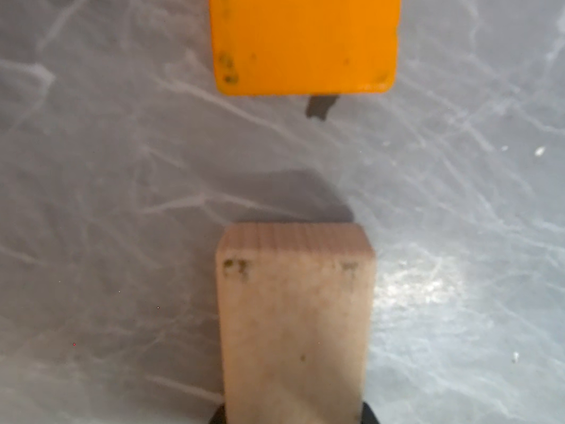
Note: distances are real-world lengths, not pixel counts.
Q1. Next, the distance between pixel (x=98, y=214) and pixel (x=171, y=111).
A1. 26 millimetres

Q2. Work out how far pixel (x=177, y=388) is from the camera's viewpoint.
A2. 91 millimetres

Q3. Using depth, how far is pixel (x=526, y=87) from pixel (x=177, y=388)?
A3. 102 millimetres

